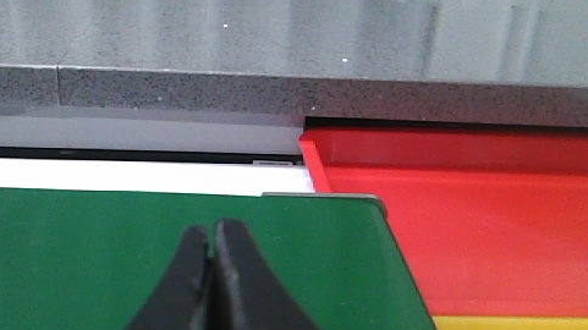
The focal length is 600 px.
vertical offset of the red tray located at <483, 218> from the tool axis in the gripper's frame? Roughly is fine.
It's 7 in down in the gripper's frame.
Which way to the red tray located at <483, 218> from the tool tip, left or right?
Right.
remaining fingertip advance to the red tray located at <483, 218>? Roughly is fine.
I'd say 13 in.
